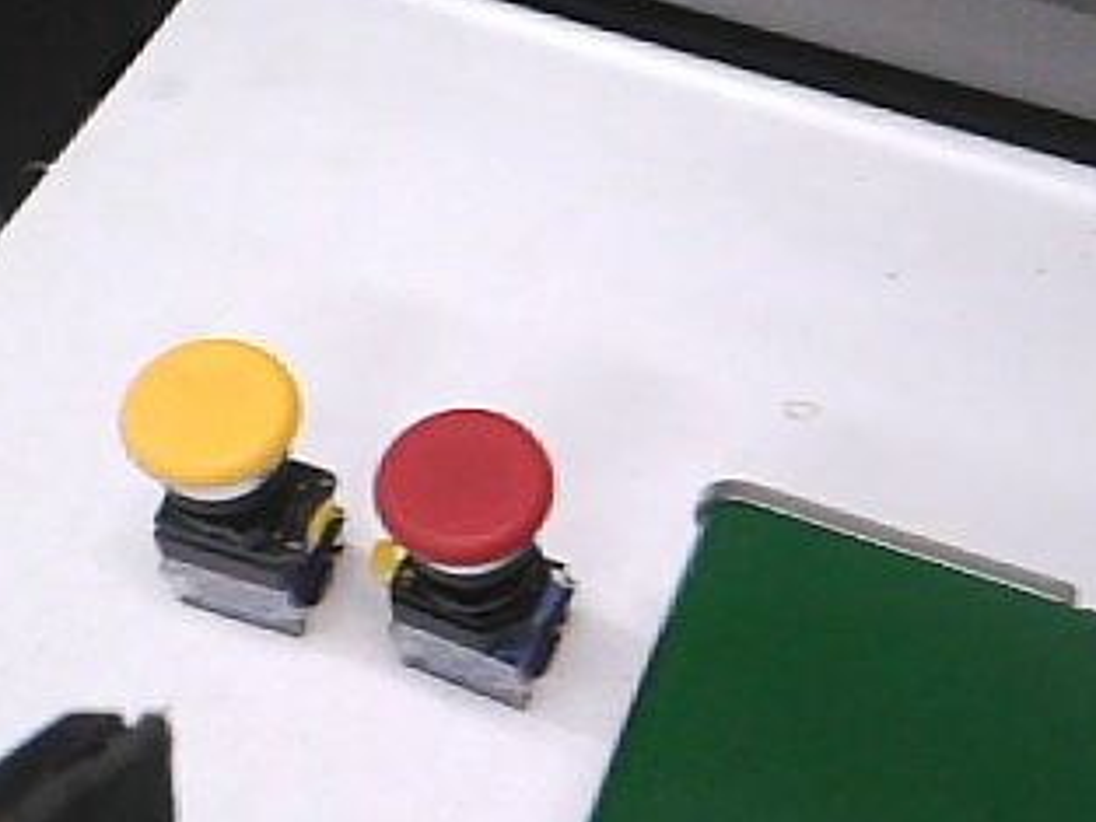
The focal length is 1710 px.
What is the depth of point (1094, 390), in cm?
46.9
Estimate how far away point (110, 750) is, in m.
0.104
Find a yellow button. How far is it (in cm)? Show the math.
Location: (211, 414)
Endpoints: (120, 414), (299, 414)
Span in the image = 299 - 120 = 179 px
True span ~ 3.8 cm
Distance from the camera = focal length * true span / span in the image = 1710 * 3.8 / 179 = 36.3 cm
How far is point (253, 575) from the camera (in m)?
0.403
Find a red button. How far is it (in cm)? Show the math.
Location: (467, 484)
Endpoints: (376, 487), (551, 487)
Span in the image = 551 - 376 = 175 px
True span ~ 3.7 cm
Distance from the camera = focal length * true span / span in the image = 1710 * 3.7 / 175 = 36.2 cm
